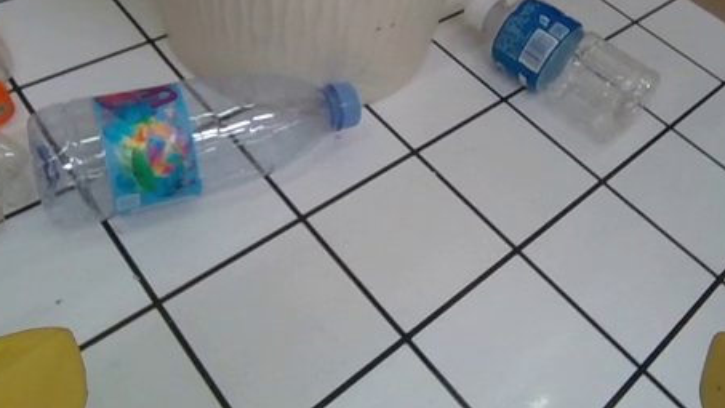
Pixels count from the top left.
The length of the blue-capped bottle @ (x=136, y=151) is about 196 mm.
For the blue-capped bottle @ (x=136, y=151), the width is 67 mm.
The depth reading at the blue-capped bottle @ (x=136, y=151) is 341 mm.
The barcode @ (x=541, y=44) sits 479 mm from the camera.
